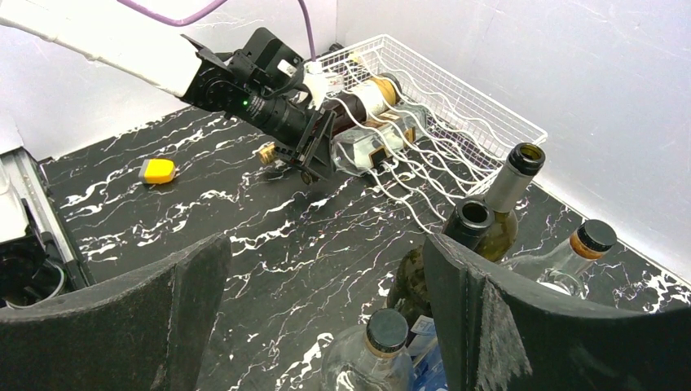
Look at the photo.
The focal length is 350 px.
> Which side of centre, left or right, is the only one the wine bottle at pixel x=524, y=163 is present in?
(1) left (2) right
2
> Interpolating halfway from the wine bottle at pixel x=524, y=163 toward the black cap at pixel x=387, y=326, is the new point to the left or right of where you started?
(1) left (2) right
1
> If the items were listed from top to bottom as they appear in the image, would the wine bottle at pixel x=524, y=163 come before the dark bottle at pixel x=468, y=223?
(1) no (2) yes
2
